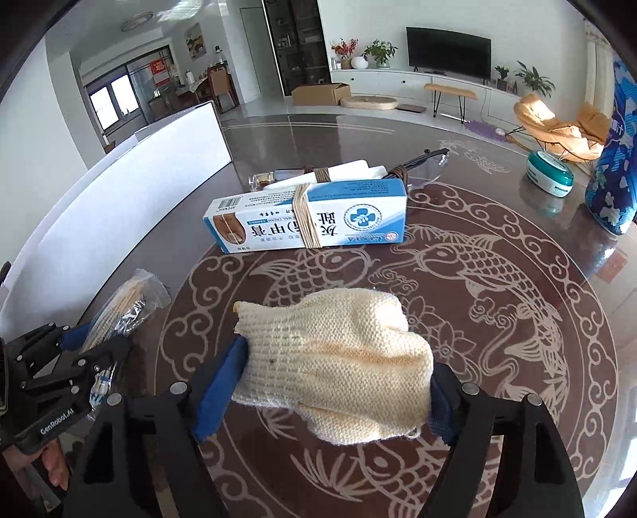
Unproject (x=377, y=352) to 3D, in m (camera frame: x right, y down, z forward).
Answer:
(0.020, 0.029, 0.086)

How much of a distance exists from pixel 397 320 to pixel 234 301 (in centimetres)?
11.2

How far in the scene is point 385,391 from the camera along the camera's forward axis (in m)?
0.077

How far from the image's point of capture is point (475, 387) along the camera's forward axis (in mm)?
67

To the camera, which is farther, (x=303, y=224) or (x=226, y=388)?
(x=303, y=224)

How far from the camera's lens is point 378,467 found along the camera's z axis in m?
0.088

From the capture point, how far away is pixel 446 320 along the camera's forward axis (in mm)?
131

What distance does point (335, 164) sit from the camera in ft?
0.868

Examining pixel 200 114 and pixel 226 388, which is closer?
pixel 226 388

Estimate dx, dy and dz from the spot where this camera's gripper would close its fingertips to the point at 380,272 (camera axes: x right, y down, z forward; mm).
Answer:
(37, -37, 31)

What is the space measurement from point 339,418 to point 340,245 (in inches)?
4.80

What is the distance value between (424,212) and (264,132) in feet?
1.147

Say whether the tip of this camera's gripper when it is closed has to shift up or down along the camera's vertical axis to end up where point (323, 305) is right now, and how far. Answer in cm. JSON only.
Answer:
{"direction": "up", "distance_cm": 2.3}

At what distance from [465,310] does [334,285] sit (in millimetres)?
86

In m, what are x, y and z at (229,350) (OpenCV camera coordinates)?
(-0.037, 0.031, 0.091)

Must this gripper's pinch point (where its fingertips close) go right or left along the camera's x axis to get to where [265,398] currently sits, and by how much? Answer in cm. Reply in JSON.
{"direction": "left", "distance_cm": 2.5}

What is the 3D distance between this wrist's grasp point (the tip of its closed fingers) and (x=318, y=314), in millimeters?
33

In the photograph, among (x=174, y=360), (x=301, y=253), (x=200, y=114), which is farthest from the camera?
(x=200, y=114)

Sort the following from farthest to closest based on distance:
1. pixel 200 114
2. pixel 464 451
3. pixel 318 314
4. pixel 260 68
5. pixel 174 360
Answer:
pixel 260 68 → pixel 200 114 → pixel 174 360 → pixel 318 314 → pixel 464 451

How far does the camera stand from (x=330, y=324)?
0.318ft

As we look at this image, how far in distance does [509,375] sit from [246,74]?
493.3cm

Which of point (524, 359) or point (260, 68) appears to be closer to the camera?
point (524, 359)

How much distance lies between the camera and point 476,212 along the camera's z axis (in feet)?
0.607

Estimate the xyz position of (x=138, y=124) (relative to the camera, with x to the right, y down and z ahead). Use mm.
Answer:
(-3831, -3089, 3289)

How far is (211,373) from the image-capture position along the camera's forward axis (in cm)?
7.5

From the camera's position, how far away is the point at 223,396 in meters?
0.074

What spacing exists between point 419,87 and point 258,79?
10.342ft
